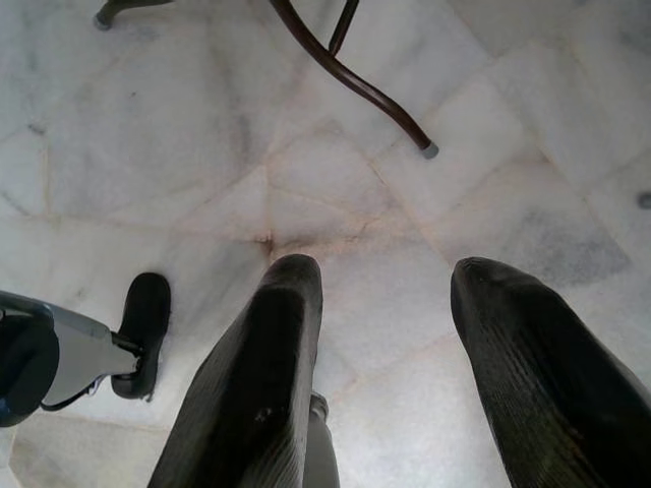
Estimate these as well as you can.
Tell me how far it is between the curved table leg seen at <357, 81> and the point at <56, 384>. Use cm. 51.3 centimeters
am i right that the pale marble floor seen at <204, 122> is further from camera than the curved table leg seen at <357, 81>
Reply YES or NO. YES
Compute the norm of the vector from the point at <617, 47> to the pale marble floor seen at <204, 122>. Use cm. 75.7 centimeters
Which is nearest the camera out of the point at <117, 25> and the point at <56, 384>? the point at <56, 384>
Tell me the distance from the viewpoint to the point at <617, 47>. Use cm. 74.7 centimeters
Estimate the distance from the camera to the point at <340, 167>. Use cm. 69.2 centimeters
